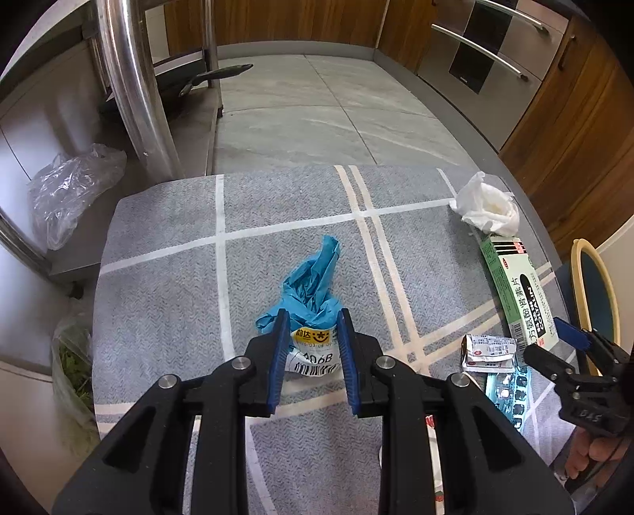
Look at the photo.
- Work out how far the grey checked cloth located at <167, 254> is from the camera's viewpoint.
(1) 18.1 inches (2) 30.3 inches (3) 6.5 inches (4) 10.8 inches
- 3
- How much extra distance from the camera does the surface at <467, 123> have compared with the crumpled blue wrapper located at <311, 291>?
(1) 5.6 inches (2) 10.7 inches (3) 20.4 inches (4) 38.8 inches
- 3
- Pick the nearer of the surface at <123, 288> and the surface at <250, 399>.
(1) the surface at <250, 399> (2) the surface at <123, 288>
- 1
- Checking: how far is the surface at <288, 269> from my camera right now?
(1) 6.8 inches (2) 3.4 inches
- 1
- What depth would a depth sensor at the camera report for the surface at <289, 391>?
(1) 14.0 inches (2) 22.8 inches (3) 8.6 inches (4) 5.3 inches
- 4
